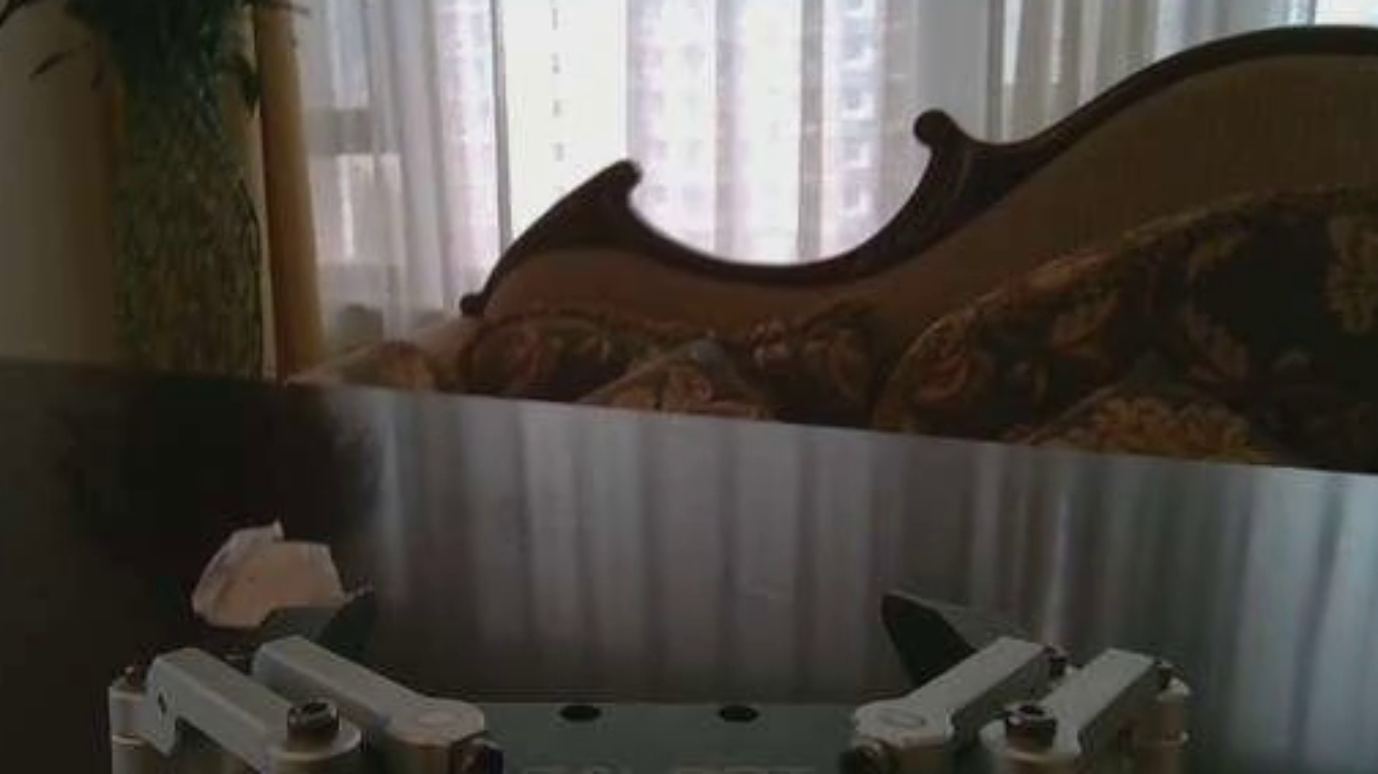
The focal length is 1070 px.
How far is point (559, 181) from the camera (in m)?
2.62
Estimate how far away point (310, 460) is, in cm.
61.4
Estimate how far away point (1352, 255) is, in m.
1.30
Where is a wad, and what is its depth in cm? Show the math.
Pixel: (263, 572)
Edge pixels: (193, 595), (333, 555)
Span in pixels = √((333 − 193)² + (595 − 555)²) = 146 px
Actual span ≈ 5.7 cm
Distance = focal length × actual span / span in pixels = 1070 × 5.7 / 146 = 41.8 cm
